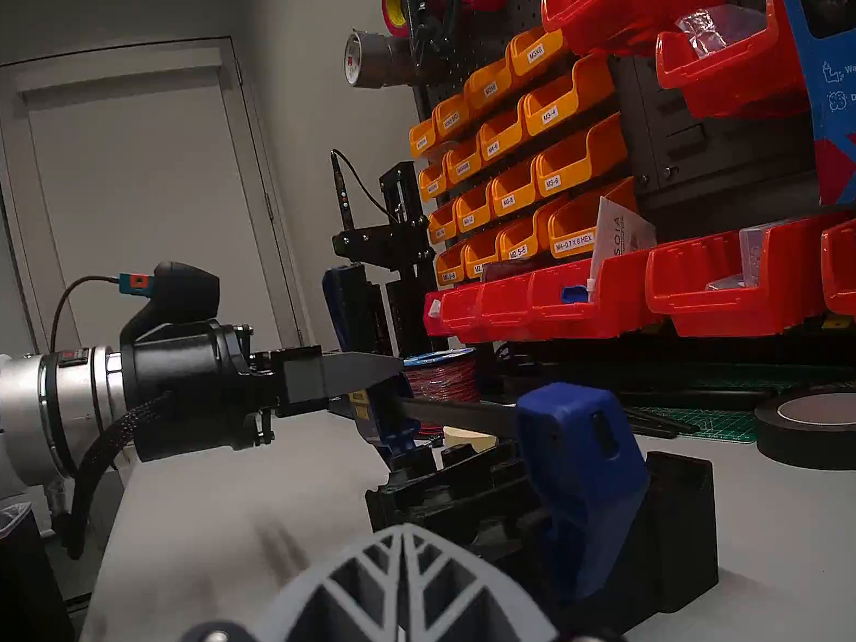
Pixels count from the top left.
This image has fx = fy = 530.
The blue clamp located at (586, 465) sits 140 mm from the camera.
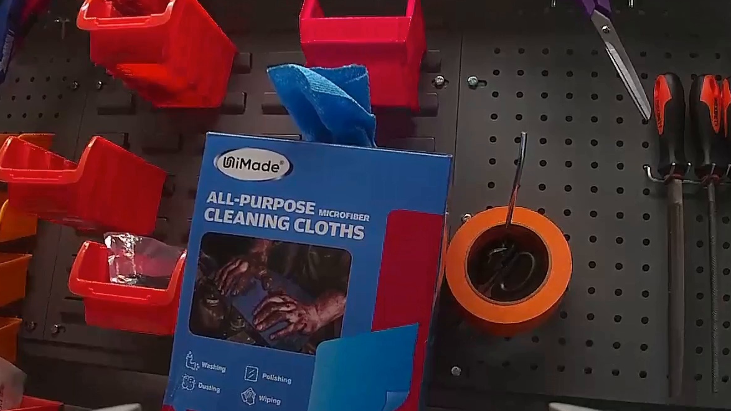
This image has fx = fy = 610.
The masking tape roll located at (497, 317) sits 534 mm from the camera.
